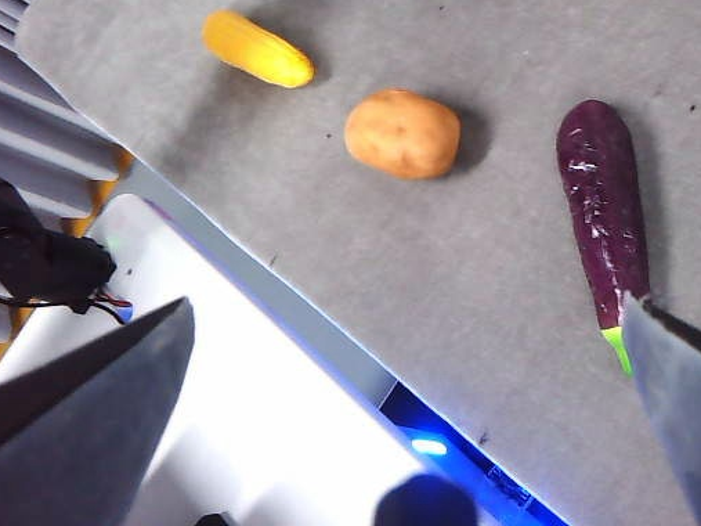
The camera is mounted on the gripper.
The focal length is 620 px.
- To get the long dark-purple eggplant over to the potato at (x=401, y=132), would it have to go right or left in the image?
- left
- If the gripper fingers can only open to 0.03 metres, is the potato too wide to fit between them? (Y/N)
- Y
